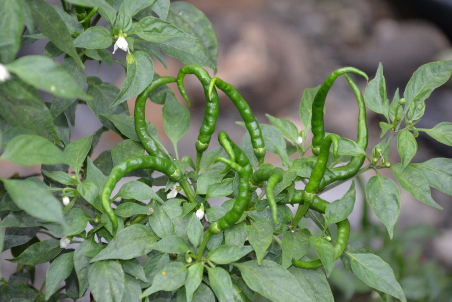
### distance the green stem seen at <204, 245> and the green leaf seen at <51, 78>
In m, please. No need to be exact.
~0.19m

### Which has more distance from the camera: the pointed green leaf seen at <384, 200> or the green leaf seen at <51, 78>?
The pointed green leaf

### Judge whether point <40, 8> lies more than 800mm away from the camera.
No

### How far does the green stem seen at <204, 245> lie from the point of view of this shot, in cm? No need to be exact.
~62cm

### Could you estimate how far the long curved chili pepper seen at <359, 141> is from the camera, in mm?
~683mm

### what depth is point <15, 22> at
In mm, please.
~543mm

